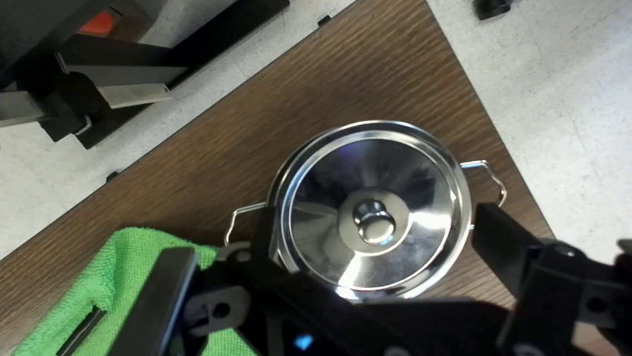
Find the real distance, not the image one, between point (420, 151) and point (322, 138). 48 millimeters
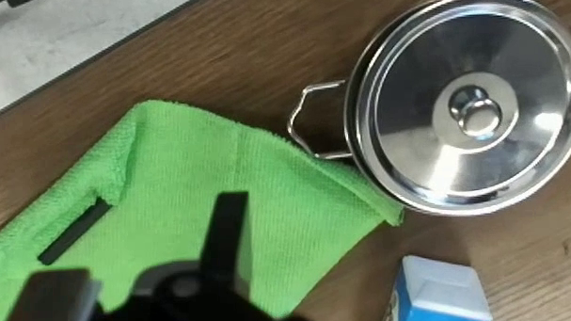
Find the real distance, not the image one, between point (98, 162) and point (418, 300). 163 millimeters
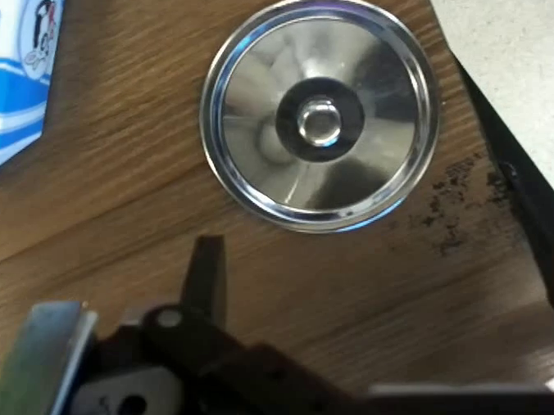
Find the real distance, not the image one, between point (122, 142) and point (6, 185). 55 millimeters
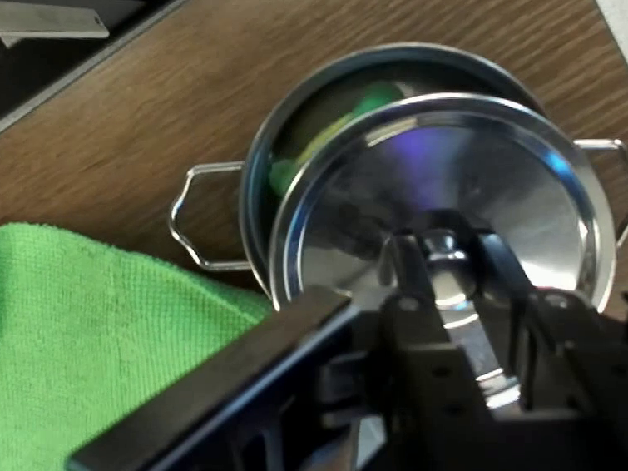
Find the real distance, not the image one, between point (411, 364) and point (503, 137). 96 millimeters
